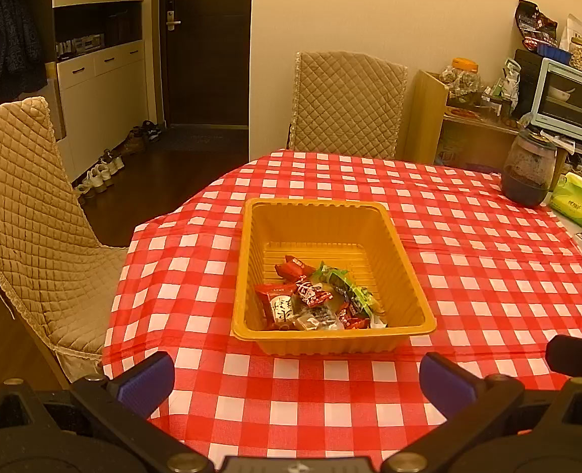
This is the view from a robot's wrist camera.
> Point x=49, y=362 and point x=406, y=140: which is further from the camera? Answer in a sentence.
From the camera's viewpoint, the farther of point x=49, y=362 and point x=406, y=140 is point x=406, y=140.
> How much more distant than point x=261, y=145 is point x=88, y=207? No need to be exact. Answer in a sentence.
Measured from the camera, point x=88, y=207 sits behind point x=261, y=145 by 0.4 m.
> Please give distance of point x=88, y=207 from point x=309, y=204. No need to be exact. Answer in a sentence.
The actual distance between point x=88, y=207 and point x=309, y=204 is close to 2.0 m.
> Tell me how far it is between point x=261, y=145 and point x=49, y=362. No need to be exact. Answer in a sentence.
Taking depth into account, point x=261, y=145 and point x=49, y=362 are 1.3 m apart.
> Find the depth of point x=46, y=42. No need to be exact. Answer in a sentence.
Point x=46, y=42 lies at roughly 1.7 m from the camera.
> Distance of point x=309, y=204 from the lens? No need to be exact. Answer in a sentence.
Along the camera's viewing axis, point x=309, y=204 is 0.6 m out.
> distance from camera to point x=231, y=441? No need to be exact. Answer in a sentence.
From the viewpoint of this photo, point x=231, y=441 is 0.3 m away.
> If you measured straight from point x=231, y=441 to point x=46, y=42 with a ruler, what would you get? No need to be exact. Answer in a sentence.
The distance separating point x=231, y=441 and point x=46, y=42 is roughly 2.4 m.
